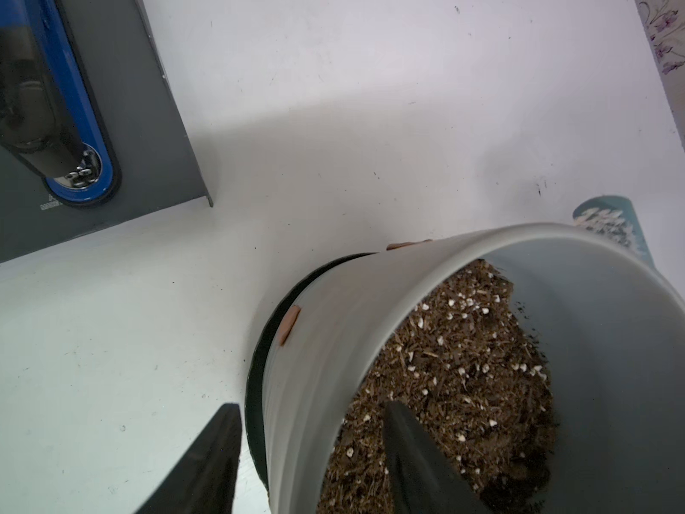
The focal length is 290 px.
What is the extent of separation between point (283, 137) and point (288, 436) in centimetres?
22.7

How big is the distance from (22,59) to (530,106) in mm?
446

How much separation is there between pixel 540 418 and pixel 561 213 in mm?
249

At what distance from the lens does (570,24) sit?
38.9 cm

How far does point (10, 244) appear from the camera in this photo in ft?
0.508

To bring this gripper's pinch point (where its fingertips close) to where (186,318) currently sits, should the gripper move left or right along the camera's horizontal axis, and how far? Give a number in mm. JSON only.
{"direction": "left", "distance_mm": 117}

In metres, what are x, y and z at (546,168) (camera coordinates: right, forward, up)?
(0.235, 0.359, 0.097)

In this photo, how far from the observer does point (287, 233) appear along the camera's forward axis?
0.831 feet

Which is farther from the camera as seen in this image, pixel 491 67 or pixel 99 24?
pixel 491 67

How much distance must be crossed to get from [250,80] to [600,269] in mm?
273

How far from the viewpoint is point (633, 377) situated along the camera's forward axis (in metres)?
0.167

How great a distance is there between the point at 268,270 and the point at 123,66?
0.171 m

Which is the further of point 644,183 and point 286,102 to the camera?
point 644,183

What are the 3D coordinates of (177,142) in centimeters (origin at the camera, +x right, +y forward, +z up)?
(-11.7, 19.2, 7.5)

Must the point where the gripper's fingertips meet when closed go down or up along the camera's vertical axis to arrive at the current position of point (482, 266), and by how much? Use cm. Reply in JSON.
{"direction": "up", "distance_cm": 4.4}

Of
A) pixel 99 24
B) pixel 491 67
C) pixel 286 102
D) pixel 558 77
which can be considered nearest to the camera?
pixel 99 24

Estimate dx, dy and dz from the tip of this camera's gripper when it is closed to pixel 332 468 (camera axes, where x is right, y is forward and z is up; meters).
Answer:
(0.003, 0.065, -0.060)

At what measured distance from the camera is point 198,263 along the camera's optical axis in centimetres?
22.7

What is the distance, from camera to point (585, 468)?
19.0 centimetres

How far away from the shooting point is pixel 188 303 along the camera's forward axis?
0.223m

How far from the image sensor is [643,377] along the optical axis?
0.163 metres

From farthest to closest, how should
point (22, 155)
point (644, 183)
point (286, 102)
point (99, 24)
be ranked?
1. point (644, 183)
2. point (286, 102)
3. point (99, 24)
4. point (22, 155)

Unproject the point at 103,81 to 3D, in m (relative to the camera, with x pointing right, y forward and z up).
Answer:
(-0.162, 0.178, 0.111)

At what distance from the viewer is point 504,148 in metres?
0.340

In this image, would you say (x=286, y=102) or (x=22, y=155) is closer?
(x=22, y=155)

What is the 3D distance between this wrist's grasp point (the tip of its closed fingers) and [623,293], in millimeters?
149

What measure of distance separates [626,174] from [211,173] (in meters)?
0.500
